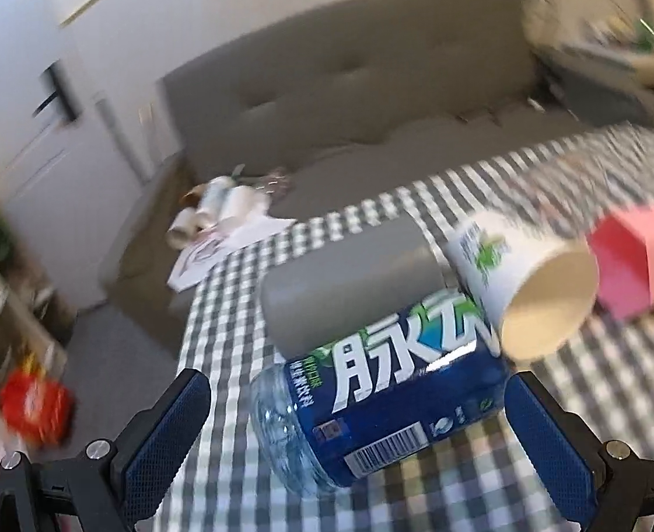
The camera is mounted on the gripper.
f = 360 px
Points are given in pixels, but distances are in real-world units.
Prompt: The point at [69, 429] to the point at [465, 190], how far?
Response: about 148.7 cm

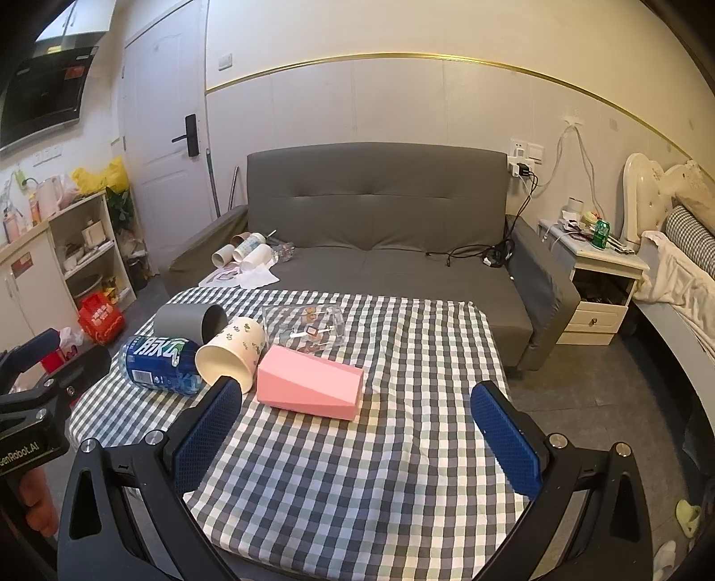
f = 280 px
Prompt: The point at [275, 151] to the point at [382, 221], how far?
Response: about 58.8 cm

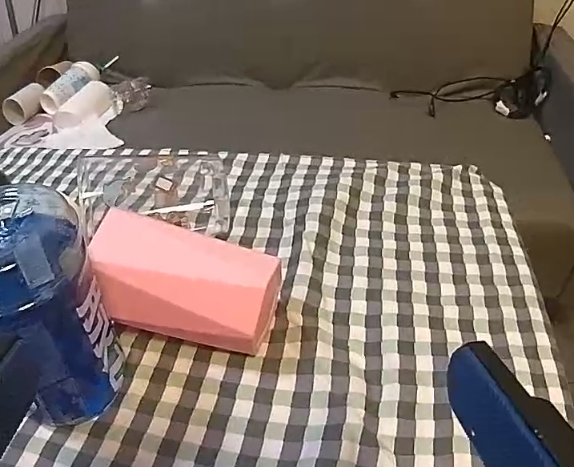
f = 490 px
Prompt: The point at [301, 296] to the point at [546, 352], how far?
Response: about 14.9 cm

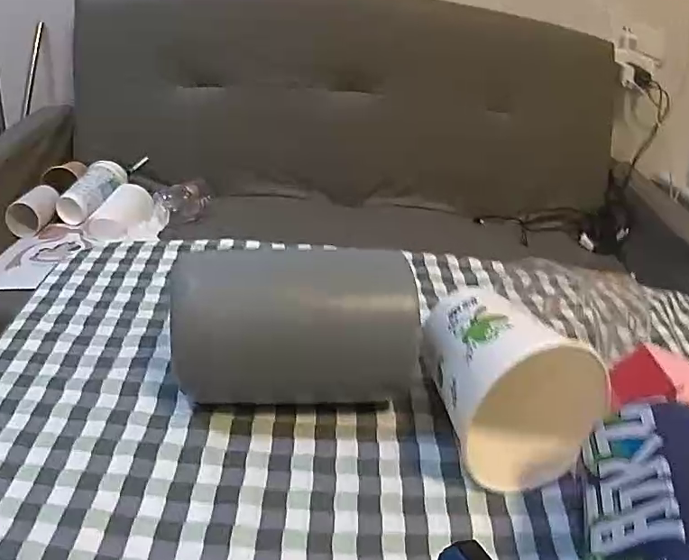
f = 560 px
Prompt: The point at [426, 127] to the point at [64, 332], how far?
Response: about 93.4 cm

